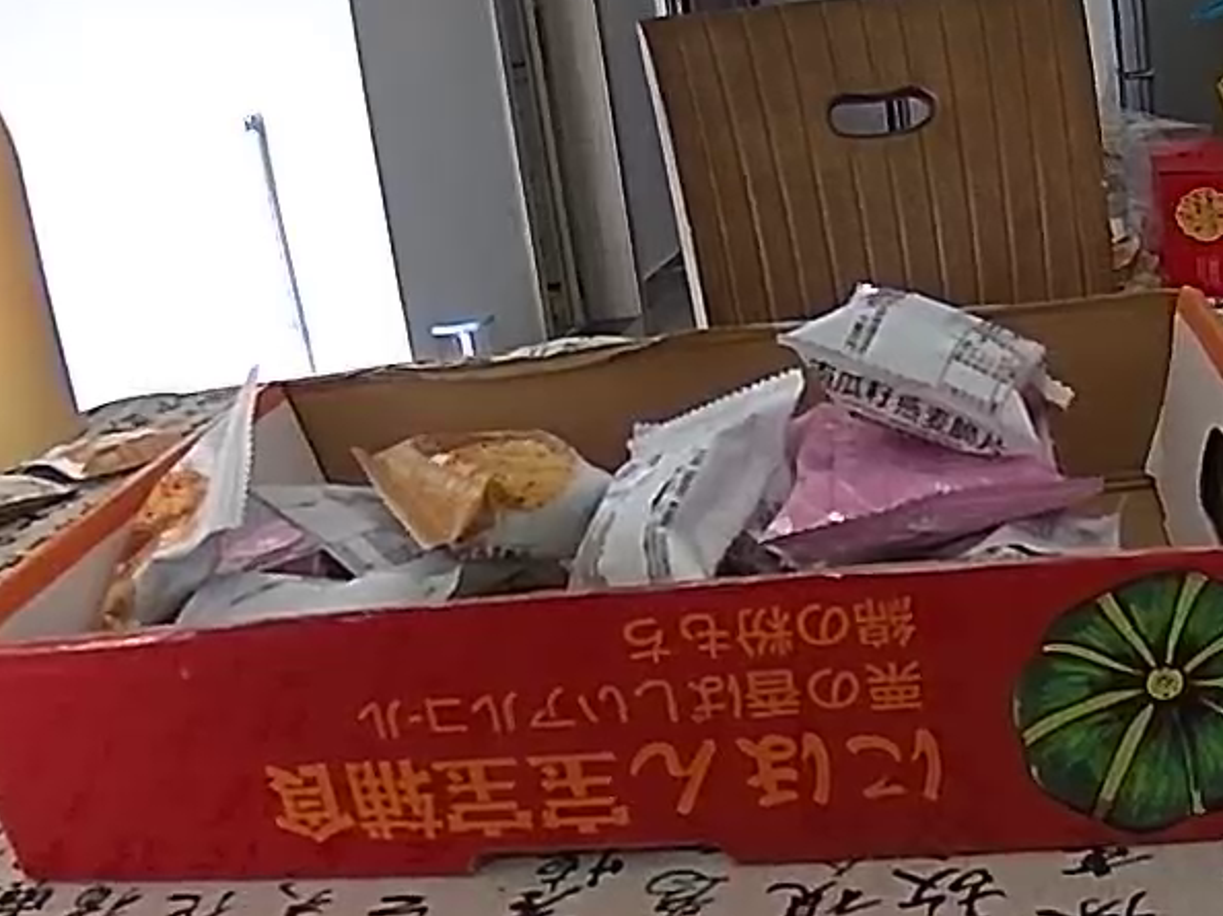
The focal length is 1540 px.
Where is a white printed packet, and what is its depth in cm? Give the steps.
Pixel: (952, 379)
Endpoints: (811, 321), (1034, 413)
Size in pixels = sqrt((1034 - 811)**2 + (413 - 321)**2) = 241 px
Physical size ~ 5.3 cm
Distance from the camera = focal length * physical size / size in pixels = 1540 * 5.3 / 241 = 33.9 cm
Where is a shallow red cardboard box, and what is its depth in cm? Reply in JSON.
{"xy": [1158, 686], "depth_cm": 29.8}
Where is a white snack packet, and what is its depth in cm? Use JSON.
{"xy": [699, 472], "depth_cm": 35.4}
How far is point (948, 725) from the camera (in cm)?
30.7
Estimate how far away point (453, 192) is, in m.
3.124
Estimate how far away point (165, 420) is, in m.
0.830
